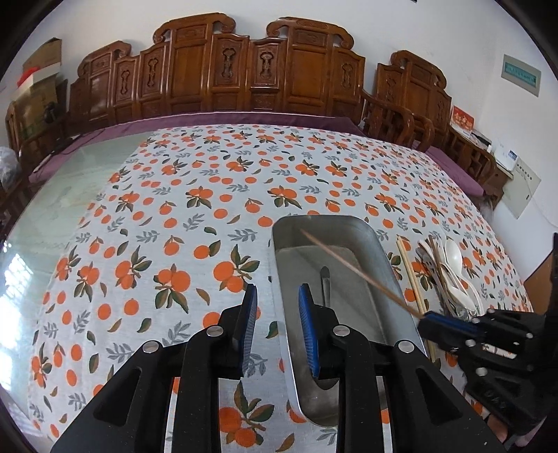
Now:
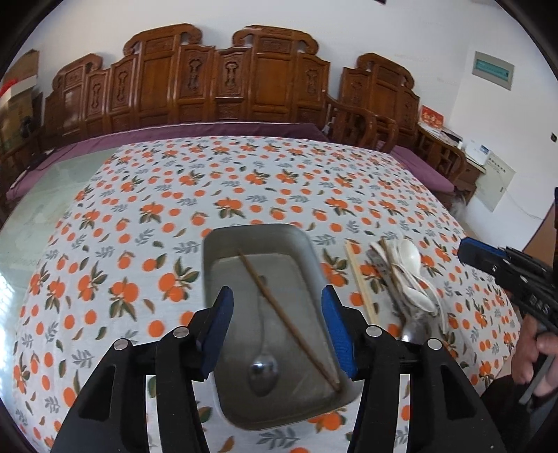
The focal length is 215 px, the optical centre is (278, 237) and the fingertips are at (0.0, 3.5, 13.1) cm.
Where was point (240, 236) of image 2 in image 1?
[305, 226]
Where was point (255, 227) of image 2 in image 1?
[318, 218]
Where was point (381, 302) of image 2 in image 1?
[430, 299]
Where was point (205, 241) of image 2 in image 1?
[273, 228]
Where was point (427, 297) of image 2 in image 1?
[468, 297]
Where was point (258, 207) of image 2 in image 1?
[313, 198]
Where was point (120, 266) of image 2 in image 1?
[166, 252]
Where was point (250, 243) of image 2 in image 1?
[313, 234]
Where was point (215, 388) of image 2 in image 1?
[292, 382]
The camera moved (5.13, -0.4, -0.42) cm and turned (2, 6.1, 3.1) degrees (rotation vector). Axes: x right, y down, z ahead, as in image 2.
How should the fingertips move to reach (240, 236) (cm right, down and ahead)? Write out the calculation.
Match in image 1: (305, 226)
Lens distortion: small
Corrected for the turn = (305, 226) rotated by (-2, -6.1, -3.1) degrees = (282, 233)
Parallax in x = 282 − 240 = 42 px
Pixels from centre = 282 − 278 = 4 px
Depth = (focal length × move right − pixels from centre × move ahead) / parallax = (215 × 5.13 − 4 × (-0.42)) / 42 = (1102.95 − (-1.68)) / 42 = 1104.63 / 42 = 26.3 cm
Right of the camera ≈ -4.8 cm
Down from the camera ≈ -0.1 cm
Offset = (right, down, depth) − fingertips = (-4.8, -0.1, 26.3) − (0.0, 3.5, 13.1) = (-4.8, -3.6, 13.2) cm
Between the fingers? no
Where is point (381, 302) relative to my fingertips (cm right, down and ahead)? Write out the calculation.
Match in image 1: (430, 299)
Lens distortion: too large to triangulate
Depth by eye ≈ 26.1 cm
Right of the camera ≈ 14.1 cm
Down from the camera ≈ 9.0 cm
Offset = (right, down, depth) − fingertips = (14.1, 9.0, 26.1) − (0.0, 3.5, 13.1) = (14.1, 5.5, 13.0) cm
Between the fingers? no
